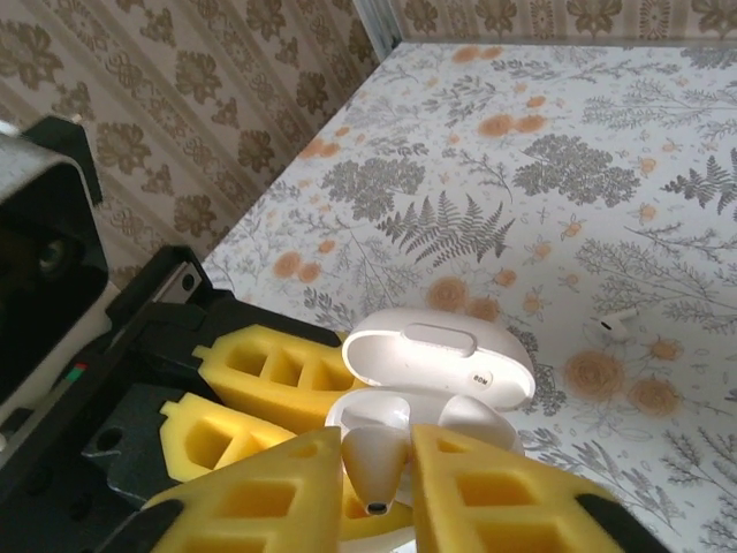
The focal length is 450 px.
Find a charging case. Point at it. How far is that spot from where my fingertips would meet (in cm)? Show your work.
Where the fingertips would meet: pixel (377, 447), depth ≈ 9.3 cm
Charging case: pixel (451, 371), depth ≈ 10.5 cm
Forward = object depth - fingertip depth = 10.5 - 9.3 = 1.2 cm
Right of the fingertips ≈ 1.7 cm
Down from the fingertips ≈ -1.3 cm
Total distance = √(forward² + right² + down²) = √(1.2² + 1.7² + (-1.3)²) = 2.5 cm
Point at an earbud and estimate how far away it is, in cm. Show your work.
Pixel: (610, 323)
Edge pixels: (617, 313), (624, 339)
Size in pixels = √((624 - 617)² + (339 - 313)²) = 27 px
True size ≈ 2.1 cm
Depth = focal length · true size / size in pixels = 450 · 2.1 / 27 = 35.0 cm
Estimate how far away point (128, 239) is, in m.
0.627
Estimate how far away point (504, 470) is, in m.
0.071
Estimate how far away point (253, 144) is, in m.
0.711
